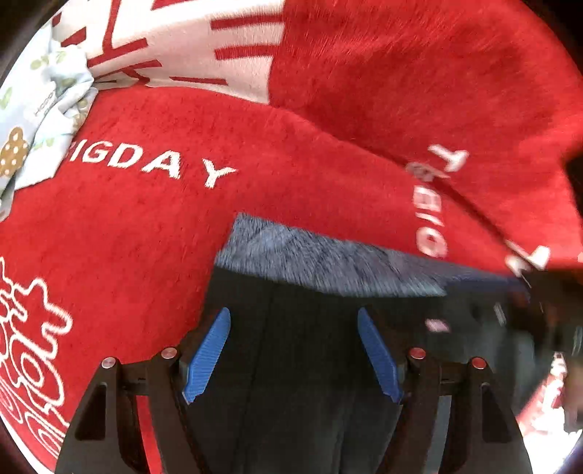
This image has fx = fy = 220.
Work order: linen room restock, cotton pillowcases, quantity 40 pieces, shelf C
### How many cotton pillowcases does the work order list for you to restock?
40 pieces

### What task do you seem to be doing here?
Handling or folding clothing

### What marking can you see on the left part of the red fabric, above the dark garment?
It has the word "TODAY" printed in white capital letters.

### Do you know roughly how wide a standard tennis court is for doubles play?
A doubles tennis court is about 11 metres (36 feet) wide.

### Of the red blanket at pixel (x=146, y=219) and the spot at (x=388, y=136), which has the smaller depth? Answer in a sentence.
Of the red blanket at pixel (x=146, y=219) and the spot at (x=388, y=136), the camera is closer to the red blanket at pixel (x=146, y=219).

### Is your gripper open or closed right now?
Open

